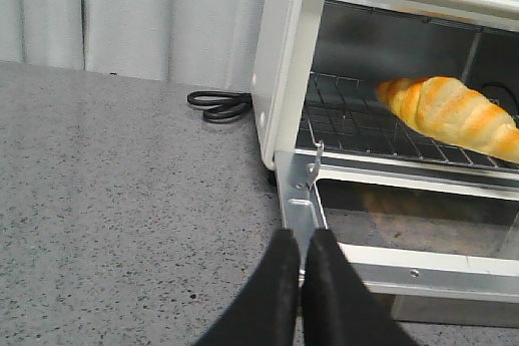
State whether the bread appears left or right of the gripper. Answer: right
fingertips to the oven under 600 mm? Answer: yes
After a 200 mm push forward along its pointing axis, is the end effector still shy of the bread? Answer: yes
